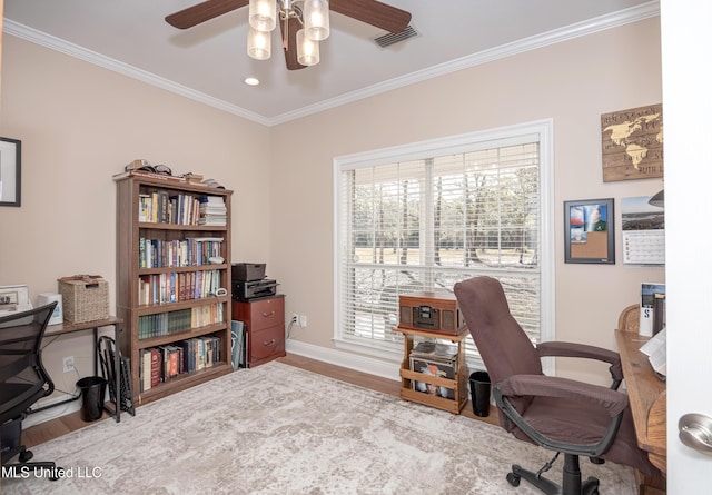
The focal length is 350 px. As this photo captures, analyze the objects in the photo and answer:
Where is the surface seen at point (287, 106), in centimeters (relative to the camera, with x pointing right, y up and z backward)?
(-77, 159, -388)

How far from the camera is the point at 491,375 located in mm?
1602

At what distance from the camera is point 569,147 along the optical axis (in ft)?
8.35

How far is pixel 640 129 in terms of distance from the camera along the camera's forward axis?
2.29 metres

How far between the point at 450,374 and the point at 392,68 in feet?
8.66

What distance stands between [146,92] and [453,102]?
2806 mm

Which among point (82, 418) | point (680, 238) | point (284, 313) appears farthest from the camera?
point (284, 313)

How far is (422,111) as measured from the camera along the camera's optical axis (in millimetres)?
3197

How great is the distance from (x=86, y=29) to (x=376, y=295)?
10.4ft

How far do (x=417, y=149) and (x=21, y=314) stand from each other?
9.77ft

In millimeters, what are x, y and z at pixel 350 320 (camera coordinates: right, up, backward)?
(-54, -789, -3715)

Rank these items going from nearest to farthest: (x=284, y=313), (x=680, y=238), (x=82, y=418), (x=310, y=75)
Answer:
(x=680, y=238) → (x=82, y=418) → (x=310, y=75) → (x=284, y=313)

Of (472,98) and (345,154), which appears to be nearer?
(472,98)

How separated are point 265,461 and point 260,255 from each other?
2.55 meters

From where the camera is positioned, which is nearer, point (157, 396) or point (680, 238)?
point (680, 238)

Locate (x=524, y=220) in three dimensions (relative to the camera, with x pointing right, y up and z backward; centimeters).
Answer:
(134, 21, -276)

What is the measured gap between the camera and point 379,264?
139 inches

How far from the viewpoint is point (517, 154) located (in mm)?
2783

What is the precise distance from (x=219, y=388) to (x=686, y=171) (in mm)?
3358

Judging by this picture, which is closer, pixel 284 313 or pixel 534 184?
pixel 534 184

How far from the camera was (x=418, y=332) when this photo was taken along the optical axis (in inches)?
109

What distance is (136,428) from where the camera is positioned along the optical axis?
2420 mm

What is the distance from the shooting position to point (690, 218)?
61cm
